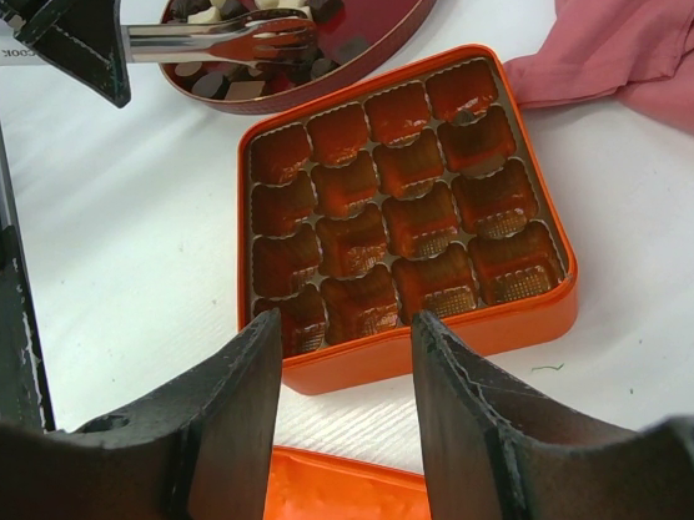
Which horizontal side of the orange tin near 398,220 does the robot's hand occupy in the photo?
left

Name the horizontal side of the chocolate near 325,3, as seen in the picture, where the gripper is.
right

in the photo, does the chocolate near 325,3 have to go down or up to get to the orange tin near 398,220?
down

